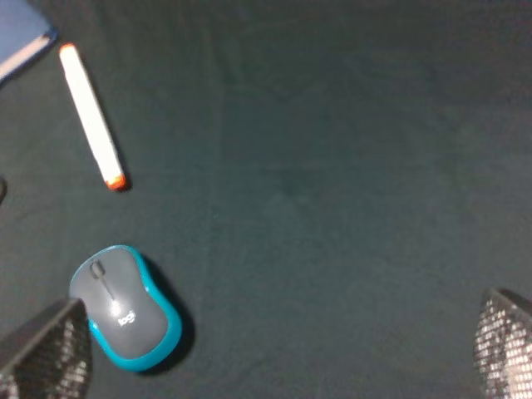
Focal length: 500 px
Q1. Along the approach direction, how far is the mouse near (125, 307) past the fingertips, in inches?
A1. around 7.9 in

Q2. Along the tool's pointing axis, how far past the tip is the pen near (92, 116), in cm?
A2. around 33.5 cm

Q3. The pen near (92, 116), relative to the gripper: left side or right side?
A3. left

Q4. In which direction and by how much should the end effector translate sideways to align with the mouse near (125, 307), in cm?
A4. 9.4 cm left

